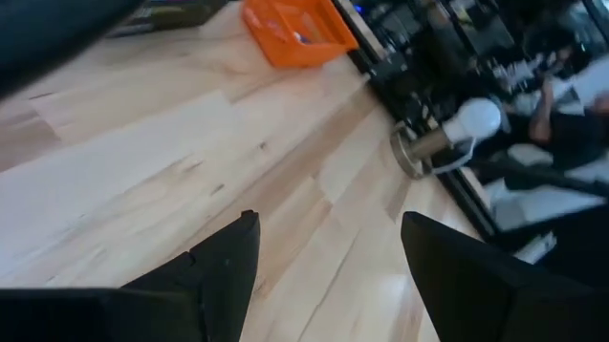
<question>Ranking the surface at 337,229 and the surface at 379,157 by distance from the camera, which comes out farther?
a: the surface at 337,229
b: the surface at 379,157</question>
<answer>b</answer>
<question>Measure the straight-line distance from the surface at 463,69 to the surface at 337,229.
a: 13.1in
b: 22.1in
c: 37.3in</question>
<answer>a</answer>
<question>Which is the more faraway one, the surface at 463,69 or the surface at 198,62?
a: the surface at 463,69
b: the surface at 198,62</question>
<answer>a</answer>
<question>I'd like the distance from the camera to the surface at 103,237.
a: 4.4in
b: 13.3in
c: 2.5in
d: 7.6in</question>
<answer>d</answer>
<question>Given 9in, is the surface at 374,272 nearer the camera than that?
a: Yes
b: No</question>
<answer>b</answer>
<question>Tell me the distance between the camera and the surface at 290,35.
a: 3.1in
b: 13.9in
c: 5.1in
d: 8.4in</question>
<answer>b</answer>
